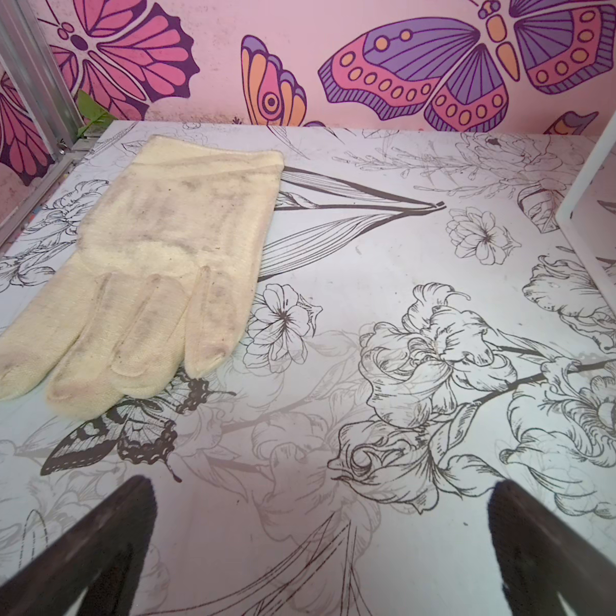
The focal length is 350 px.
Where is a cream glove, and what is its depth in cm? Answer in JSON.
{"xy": [150, 293], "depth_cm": 21.3}
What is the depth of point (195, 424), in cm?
17.7
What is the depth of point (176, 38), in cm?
35.1
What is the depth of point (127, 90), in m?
0.384
